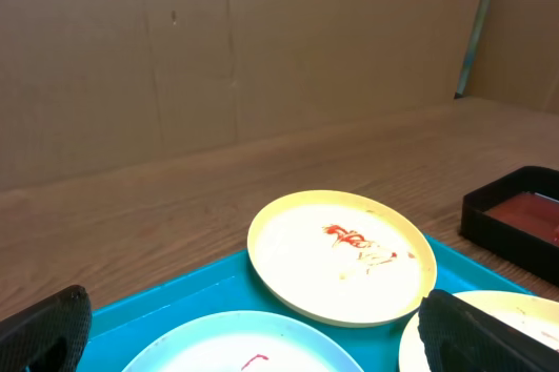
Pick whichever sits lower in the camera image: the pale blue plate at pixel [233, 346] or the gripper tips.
the pale blue plate at pixel [233, 346]
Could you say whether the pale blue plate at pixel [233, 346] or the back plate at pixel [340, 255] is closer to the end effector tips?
pale blue plate
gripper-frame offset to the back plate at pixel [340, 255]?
right 0.088 m, then down 0.155 m, then forward 0.221 m
